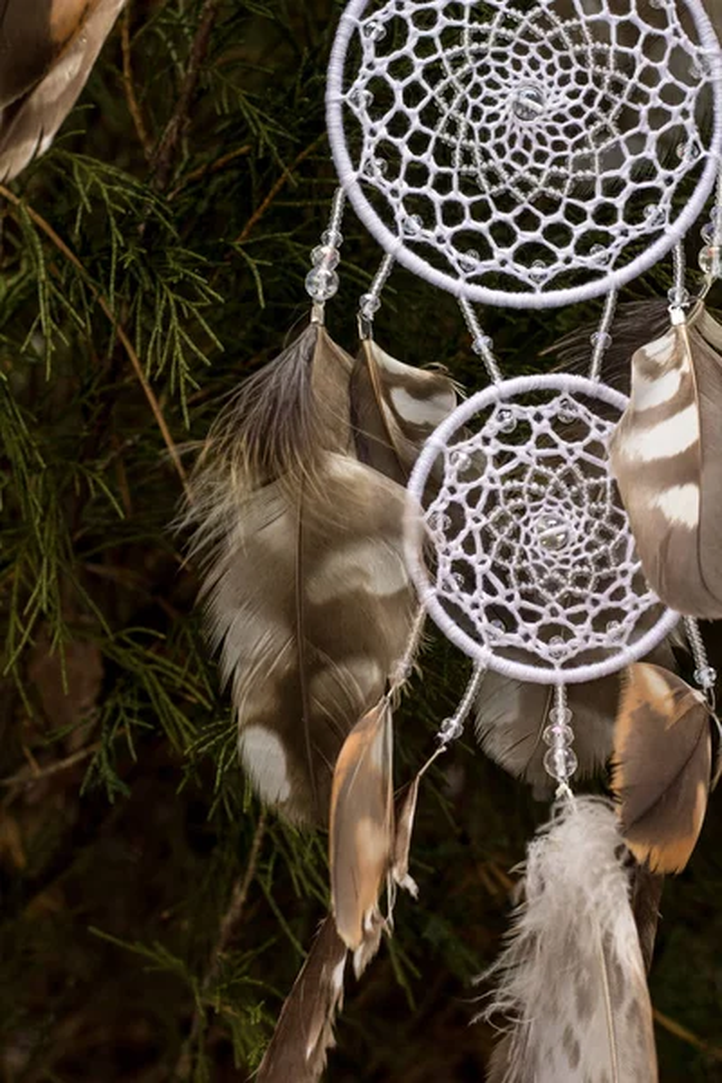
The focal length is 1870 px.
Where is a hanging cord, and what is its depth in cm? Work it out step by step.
Position in the image: (327, 260)
Endpoints: (313, 322), (342, 188)
Size in pixels = √((342 - 313)² + (322 - 188)²) = 137 px
True size ≈ 4.0 cm
Depth = focal length · true size / size in pixels = 1870 · 4.0 / 137 = 54.6 cm
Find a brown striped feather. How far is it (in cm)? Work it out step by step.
Position in the image: (300, 571)
Endpoints: (293, 343), (307, 820)
Size in pixels = √((307 - 293)² + (820 - 343)²) = 477 px
True size ≈ 14.1 cm
Depth = focal length · true size / size in pixels = 1870 · 14.1 / 477 = 55.3 cm
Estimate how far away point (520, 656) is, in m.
0.557
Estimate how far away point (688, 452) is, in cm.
52.4
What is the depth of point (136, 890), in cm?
79.1
